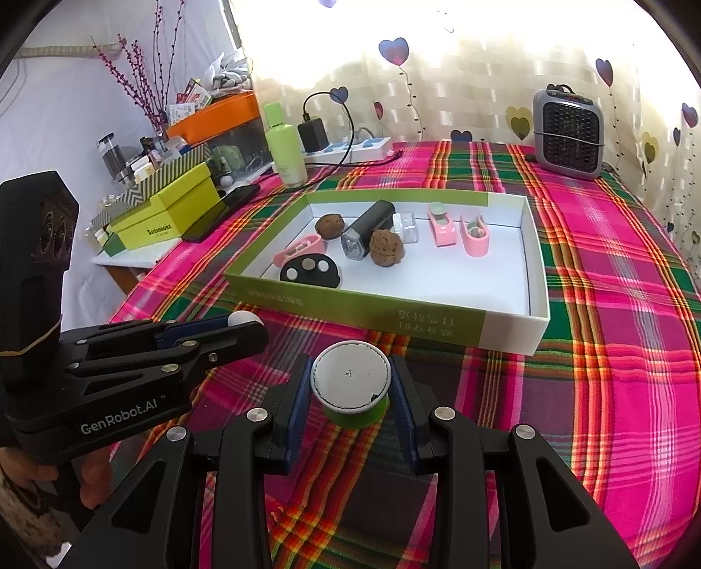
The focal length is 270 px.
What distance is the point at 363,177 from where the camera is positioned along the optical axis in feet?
1.28

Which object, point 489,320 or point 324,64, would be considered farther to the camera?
point 324,64

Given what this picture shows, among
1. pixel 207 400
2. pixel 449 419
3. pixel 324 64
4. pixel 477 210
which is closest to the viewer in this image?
pixel 449 419

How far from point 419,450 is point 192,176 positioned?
57.0 centimetres

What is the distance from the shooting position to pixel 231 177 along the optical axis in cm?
60.9

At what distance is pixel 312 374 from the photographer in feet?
0.36

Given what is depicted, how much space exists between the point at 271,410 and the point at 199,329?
0.307 feet

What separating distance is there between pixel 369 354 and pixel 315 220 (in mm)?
240

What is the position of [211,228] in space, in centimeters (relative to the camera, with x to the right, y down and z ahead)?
(-22.0, -9.0, 39.0)

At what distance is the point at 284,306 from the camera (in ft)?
0.69

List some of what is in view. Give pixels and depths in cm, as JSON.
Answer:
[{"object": "green pot", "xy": [352, 391], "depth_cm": 10.3}]

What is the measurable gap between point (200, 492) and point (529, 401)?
0.16m

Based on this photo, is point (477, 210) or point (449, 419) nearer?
point (449, 419)

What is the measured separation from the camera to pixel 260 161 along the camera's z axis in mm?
645

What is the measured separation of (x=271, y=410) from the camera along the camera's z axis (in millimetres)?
79

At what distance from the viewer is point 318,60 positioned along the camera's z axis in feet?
1.55

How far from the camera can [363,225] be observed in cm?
23.6

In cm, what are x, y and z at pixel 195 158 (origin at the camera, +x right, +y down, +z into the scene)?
(-33.3, -27.5, 47.7)
